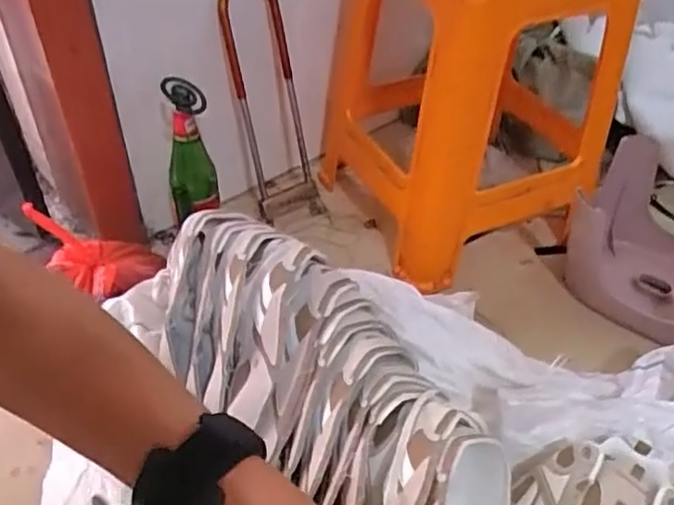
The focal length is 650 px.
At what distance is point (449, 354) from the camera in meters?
0.76

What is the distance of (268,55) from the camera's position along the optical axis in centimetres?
94.4

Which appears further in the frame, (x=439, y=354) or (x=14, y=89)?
(x=14, y=89)

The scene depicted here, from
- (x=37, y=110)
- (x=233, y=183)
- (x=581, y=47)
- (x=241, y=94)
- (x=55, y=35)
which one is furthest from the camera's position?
(x=581, y=47)

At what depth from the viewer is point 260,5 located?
86.6 centimetres

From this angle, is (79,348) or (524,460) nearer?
(79,348)

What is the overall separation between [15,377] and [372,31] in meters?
0.92

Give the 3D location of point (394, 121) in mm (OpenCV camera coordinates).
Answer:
(106, -238, 1226)

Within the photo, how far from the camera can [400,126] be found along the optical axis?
1.24 m

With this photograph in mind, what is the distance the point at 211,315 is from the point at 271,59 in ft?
1.40

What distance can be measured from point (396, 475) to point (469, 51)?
61.1cm

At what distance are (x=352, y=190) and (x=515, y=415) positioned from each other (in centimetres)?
52.3

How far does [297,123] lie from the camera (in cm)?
104.3

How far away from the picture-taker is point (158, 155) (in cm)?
91.4

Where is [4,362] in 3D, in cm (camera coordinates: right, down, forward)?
(-12.5, 4.2, 23.9)

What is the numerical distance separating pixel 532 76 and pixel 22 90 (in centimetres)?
91.5

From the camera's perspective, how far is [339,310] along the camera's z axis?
0.65m

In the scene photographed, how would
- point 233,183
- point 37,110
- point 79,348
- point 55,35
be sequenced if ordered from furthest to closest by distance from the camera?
point 233,183 → point 37,110 → point 55,35 → point 79,348

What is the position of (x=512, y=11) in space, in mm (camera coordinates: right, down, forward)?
(222, -302, 854)

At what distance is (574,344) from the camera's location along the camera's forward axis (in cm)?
94.7

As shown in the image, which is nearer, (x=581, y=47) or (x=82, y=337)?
(x=82, y=337)

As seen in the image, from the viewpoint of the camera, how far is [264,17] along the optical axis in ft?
2.91

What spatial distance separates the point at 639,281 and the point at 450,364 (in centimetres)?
45.8
